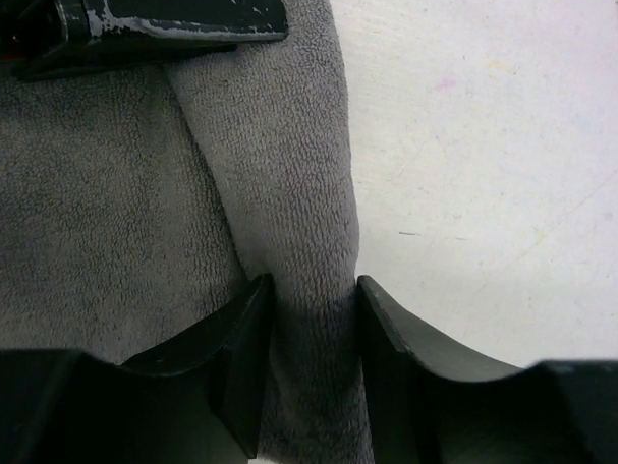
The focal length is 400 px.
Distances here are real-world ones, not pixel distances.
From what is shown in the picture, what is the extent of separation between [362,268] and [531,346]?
0.130 m

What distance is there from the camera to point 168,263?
0.153 meters

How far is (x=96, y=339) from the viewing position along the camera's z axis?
0.151 m

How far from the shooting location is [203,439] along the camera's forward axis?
65mm

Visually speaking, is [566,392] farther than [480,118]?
No

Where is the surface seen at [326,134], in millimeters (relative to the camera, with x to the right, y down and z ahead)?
(6, -34, 140)

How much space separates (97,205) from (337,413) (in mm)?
114

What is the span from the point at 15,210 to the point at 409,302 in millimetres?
181

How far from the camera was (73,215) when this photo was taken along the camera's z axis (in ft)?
0.482

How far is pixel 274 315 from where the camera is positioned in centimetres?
14.0

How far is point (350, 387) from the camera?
0.441 ft

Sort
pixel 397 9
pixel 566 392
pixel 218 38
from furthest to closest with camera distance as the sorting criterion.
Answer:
pixel 397 9 → pixel 218 38 → pixel 566 392

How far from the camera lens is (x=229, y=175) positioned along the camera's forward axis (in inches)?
5.58

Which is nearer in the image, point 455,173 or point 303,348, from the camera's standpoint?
point 303,348

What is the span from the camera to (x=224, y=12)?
123 millimetres

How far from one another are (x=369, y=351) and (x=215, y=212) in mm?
78

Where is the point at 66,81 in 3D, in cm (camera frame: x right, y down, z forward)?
(-8.6, -5.3, 14.3)

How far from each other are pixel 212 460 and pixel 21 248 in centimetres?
11.6

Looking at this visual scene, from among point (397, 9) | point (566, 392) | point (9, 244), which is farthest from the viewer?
point (397, 9)

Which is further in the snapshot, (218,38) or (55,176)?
(55,176)

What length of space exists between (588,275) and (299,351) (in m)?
0.224

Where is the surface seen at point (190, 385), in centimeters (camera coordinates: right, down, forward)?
(-1.6, 2.1, 5.6)

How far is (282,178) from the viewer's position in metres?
0.135
